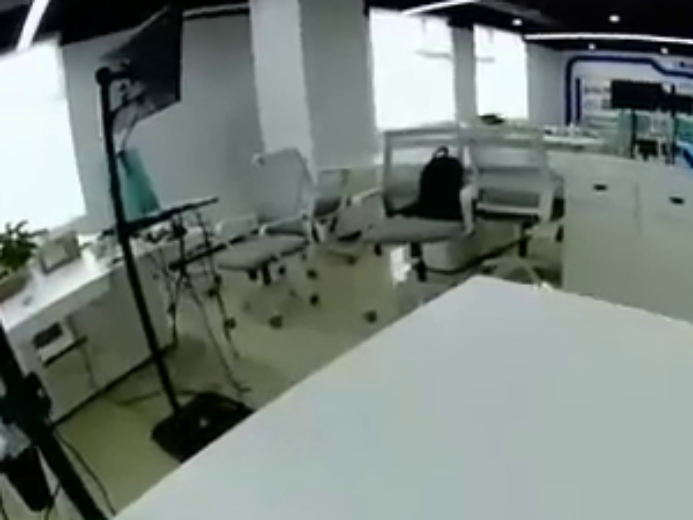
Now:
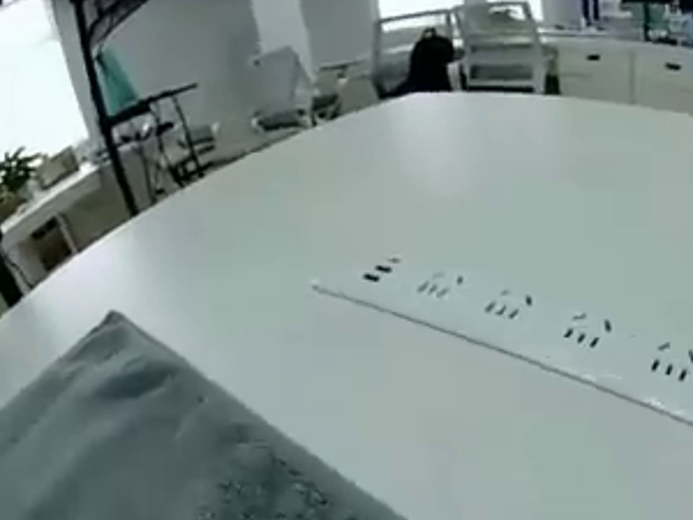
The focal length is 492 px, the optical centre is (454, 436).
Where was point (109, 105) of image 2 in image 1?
[128, 208]
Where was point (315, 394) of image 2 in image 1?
out of view
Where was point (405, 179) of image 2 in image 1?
[563, 478]
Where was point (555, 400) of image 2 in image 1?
out of view
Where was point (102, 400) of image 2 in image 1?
out of view
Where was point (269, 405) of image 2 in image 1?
out of view
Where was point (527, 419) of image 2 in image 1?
out of view
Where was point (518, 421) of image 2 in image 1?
out of view
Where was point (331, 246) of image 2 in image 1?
out of view
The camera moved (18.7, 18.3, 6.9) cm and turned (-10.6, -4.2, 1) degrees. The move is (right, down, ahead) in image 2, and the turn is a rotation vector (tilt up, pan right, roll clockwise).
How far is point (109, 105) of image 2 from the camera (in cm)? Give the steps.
In image 1: (128, 208)
Lens distortion: too large to triangulate
Estimated depth: about 104.8 cm
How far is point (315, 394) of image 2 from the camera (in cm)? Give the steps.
In image 1: out of view, so can't triangulate
Estimated depth: about 21.2 cm
